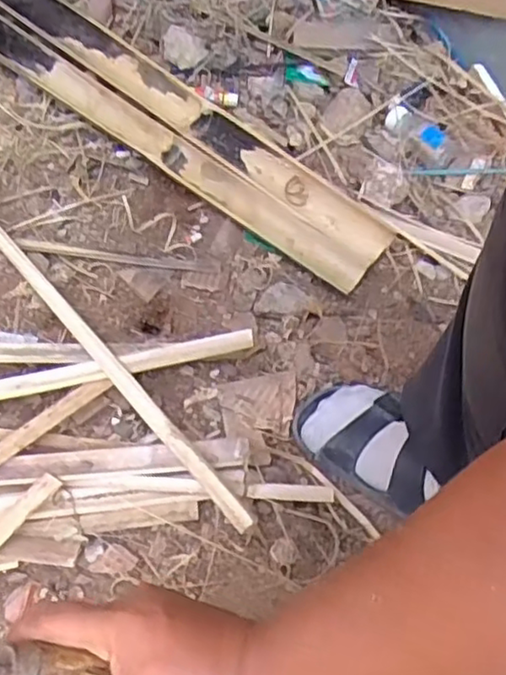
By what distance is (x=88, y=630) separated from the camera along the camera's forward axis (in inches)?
12.91

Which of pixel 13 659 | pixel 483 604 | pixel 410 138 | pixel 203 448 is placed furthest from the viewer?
pixel 410 138

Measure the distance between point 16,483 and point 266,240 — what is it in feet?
1.281

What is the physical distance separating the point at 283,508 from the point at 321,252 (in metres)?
0.316

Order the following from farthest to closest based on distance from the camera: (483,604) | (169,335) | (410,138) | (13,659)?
(410,138) > (169,335) > (13,659) > (483,604)

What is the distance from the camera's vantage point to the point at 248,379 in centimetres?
70.0

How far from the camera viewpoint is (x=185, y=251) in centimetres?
78.7

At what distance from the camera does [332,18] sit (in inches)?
37.32

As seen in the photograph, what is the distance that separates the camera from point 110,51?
905mm

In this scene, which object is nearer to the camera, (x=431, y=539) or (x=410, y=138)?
(x=431, y=539)

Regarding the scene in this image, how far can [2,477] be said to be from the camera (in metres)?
0.610

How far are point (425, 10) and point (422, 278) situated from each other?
381mm

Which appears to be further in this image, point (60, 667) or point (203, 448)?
point (203, 448)

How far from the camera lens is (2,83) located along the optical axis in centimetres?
91.5

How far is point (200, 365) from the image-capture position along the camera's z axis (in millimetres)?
711

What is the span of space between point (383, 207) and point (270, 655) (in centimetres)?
60.7

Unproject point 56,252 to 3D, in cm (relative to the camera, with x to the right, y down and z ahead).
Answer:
(-23.5, -10.1, 78.7)

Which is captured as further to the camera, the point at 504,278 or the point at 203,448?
the point at 203,448

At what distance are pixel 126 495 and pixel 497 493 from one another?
1.361ft

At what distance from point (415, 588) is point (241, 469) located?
345 mm

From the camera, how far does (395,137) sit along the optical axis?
34.36 inches

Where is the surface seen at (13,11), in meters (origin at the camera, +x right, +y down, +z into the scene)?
(-0.335, -0.456, 0.931)

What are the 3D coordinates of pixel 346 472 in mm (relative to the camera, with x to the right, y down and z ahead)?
(91, 132, 641)
